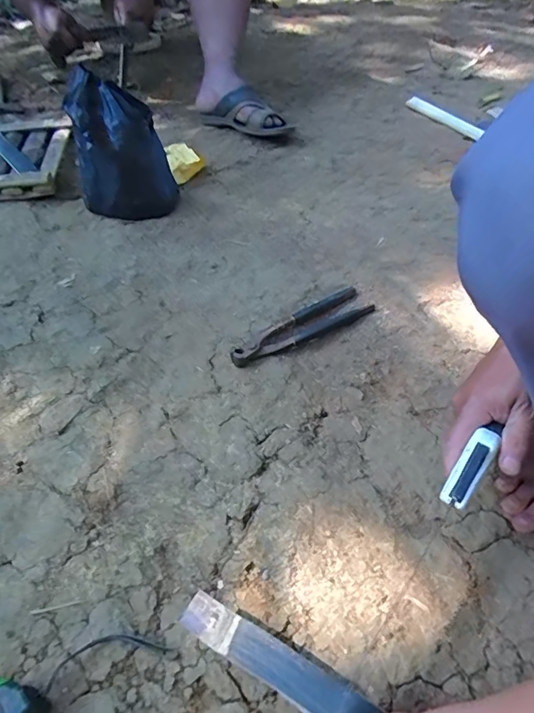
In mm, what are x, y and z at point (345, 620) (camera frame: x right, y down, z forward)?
(70, 235, 414)

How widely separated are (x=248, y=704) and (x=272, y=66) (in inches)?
57.14

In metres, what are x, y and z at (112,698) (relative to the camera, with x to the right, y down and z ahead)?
(-0.128, 0.282, 0.384)

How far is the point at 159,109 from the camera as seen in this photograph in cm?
114.0

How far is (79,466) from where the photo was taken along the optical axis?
511 millimetres

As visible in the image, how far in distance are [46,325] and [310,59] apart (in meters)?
1.236

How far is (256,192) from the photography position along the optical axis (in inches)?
35.12

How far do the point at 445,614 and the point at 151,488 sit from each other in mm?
311

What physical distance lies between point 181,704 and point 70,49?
1.411m

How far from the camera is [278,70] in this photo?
1305 millimetres

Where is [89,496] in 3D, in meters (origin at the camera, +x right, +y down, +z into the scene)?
(-0.188, 0.148, 0.491)

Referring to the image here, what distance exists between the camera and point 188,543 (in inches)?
18.57

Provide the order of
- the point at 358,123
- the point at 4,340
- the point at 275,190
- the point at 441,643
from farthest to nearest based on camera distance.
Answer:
the point at 358,123
the point at 275,190
the point at 4,340
the point at 441,643

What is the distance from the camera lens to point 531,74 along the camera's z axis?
137.9 cm

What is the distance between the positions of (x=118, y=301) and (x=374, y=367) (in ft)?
1.251

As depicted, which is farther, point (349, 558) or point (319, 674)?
point (349, 558)

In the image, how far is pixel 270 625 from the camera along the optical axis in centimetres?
41.8

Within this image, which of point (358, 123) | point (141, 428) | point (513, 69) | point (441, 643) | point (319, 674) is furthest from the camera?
point (513, 69)

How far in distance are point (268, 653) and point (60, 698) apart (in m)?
0.181

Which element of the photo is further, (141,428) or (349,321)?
(349,321)

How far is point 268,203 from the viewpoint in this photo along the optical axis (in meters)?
0.862

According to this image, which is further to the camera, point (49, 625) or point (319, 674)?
point (49, 625)

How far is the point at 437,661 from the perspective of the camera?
15.43 inches
